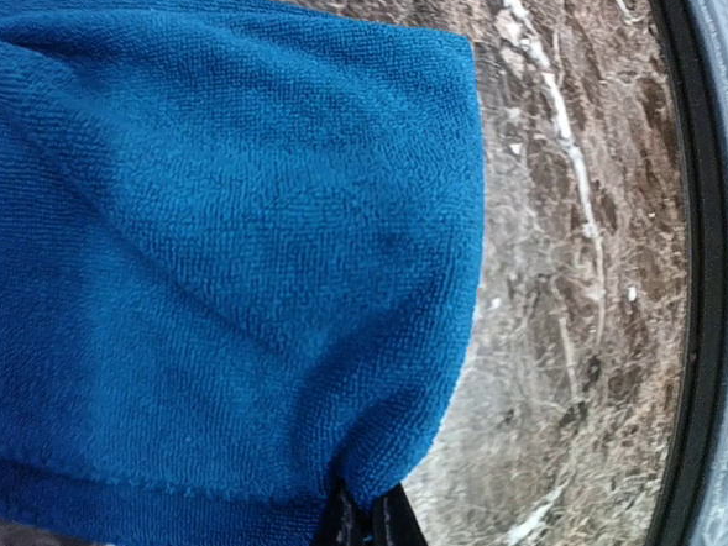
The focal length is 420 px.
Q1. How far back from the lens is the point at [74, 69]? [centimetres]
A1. Approximately 7.6 cm.

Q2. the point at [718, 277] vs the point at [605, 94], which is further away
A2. I'd go with the point at [718, 277].

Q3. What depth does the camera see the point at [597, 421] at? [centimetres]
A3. Close to 12.9 cm.

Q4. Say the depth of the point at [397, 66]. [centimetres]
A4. I'd estimate 9.9 cm.

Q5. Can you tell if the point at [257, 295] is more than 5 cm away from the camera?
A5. yep

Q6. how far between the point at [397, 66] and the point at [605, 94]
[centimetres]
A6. About 9.1 cm.

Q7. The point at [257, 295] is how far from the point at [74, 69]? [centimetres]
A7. Just about 7.1 cm.

